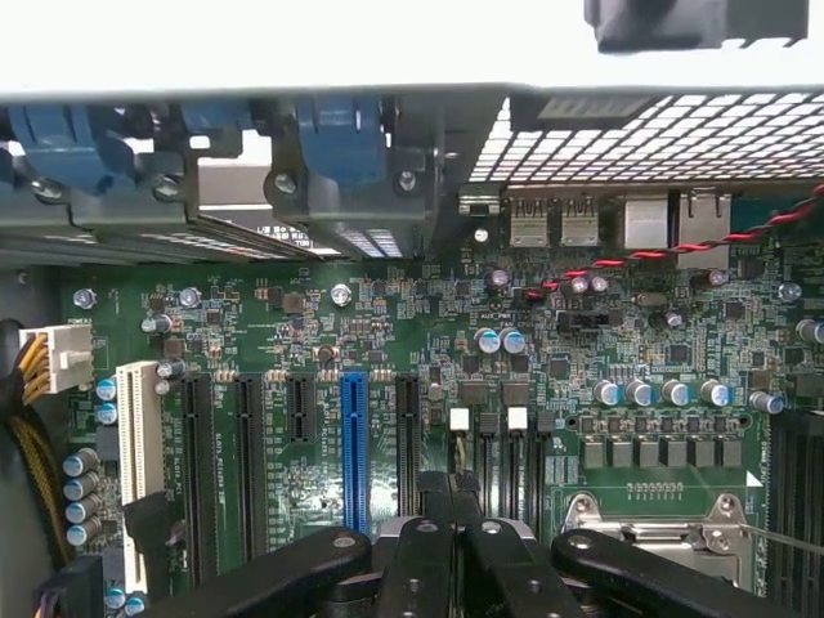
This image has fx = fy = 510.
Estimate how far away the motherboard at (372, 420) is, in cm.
19.9
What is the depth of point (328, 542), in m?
0.092
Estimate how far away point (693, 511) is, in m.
0.199
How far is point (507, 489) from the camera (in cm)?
19.8
